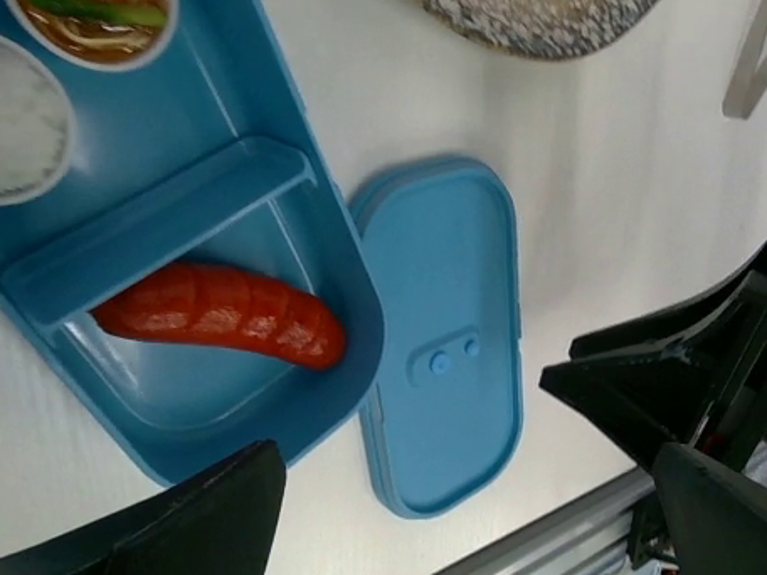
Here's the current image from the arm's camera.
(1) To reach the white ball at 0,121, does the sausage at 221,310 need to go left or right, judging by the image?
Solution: left
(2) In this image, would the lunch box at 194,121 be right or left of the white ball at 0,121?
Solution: right
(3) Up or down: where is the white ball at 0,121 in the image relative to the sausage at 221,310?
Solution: up
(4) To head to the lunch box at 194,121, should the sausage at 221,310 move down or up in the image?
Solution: up
